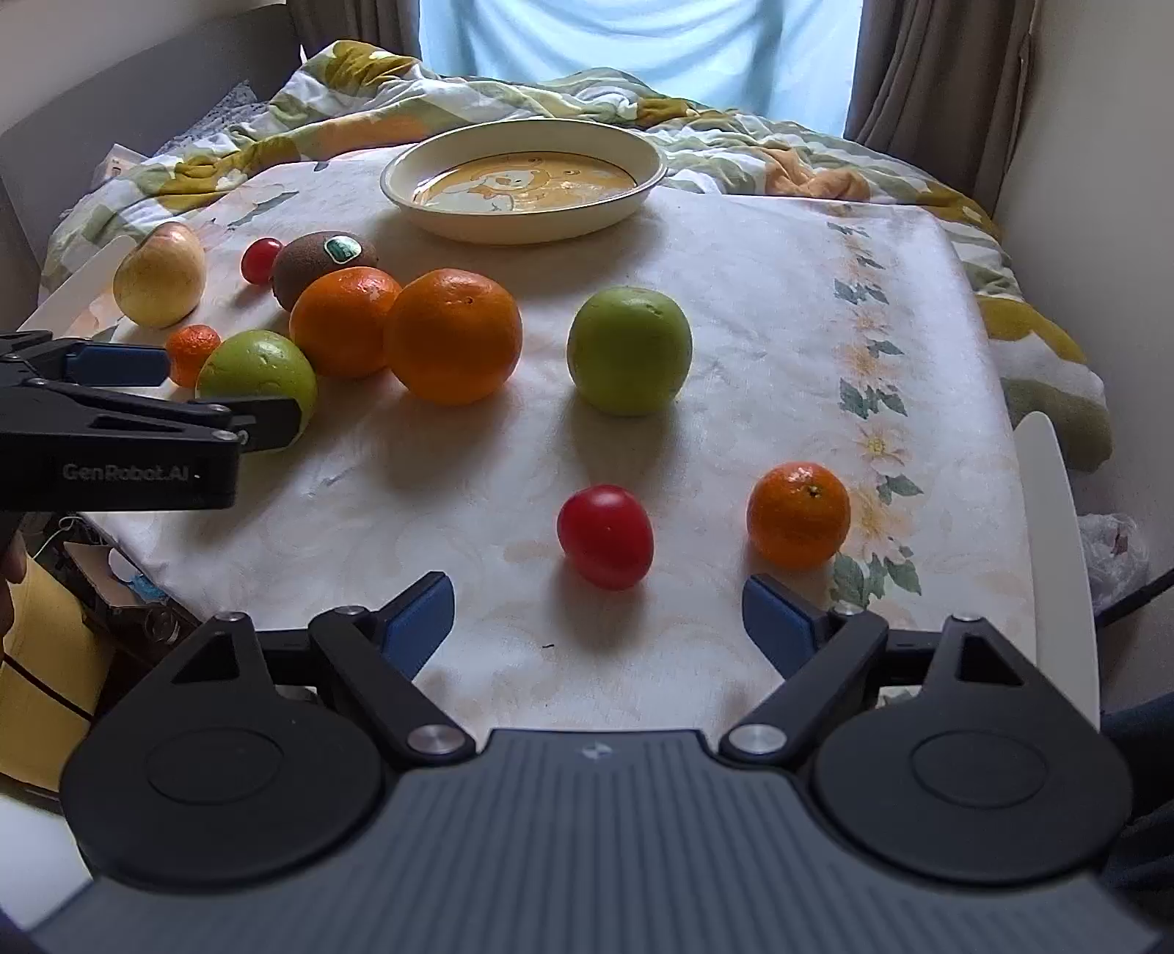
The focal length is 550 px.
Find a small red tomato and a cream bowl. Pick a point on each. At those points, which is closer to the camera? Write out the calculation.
Small red tomato: at (605, 531), depth ~ 16.6 cm
Cream bowl: at (577, 137), depth ~ 39.0 cm
Compare the depths: 16.6 < 39.0
Answer: small red tomato
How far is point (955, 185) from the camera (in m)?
1.063
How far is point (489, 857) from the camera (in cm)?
3.9
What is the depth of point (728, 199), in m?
0.372
